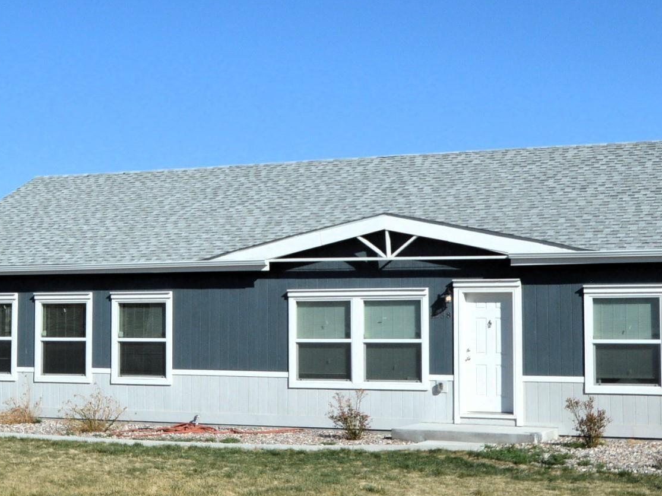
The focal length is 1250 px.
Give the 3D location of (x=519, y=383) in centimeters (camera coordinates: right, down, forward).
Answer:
(299, 216, 1990)

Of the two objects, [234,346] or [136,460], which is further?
[234,346]

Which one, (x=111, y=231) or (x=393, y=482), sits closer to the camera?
(x=393, y=482)

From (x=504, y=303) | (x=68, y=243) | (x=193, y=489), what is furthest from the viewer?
(x=68, y=243)

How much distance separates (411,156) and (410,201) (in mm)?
2698

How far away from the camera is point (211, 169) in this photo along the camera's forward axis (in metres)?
27.6

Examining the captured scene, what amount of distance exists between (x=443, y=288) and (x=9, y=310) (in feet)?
28.6

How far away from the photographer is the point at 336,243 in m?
21.1

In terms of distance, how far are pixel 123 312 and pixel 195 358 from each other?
1727 mm

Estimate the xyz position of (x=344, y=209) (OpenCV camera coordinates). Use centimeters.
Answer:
(26, -72, 2367)

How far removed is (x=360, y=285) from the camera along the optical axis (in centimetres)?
2100

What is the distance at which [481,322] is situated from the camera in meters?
20.4

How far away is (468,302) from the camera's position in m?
20.4

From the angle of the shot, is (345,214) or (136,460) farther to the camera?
(345,214)

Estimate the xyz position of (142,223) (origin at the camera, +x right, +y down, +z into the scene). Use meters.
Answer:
(-3.73, -0.49, 24.69)

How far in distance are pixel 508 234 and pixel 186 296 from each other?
234 inches

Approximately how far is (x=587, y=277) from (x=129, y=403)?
28.1ft

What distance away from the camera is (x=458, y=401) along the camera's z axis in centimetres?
2019

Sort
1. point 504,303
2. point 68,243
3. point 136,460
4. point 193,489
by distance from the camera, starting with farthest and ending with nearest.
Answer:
point 68,243 → point 504,303 → point 136,460 → point 193,489

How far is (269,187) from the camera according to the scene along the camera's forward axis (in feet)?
84.8

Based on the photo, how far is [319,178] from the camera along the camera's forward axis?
25.8 metres

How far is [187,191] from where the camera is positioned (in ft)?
87.0

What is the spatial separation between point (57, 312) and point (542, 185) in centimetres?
937
